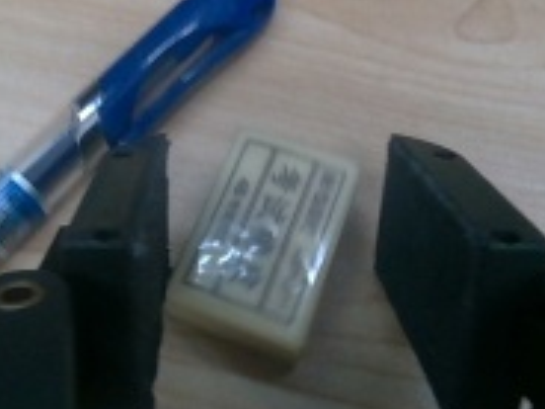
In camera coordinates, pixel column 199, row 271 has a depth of 0.101 m.
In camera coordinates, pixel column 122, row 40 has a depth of 0.132 m.
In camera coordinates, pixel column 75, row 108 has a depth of 0.114 m.
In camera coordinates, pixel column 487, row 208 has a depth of 0.078 m.
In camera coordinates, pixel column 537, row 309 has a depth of 0.074 m.
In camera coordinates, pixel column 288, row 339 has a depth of 0.098 m.
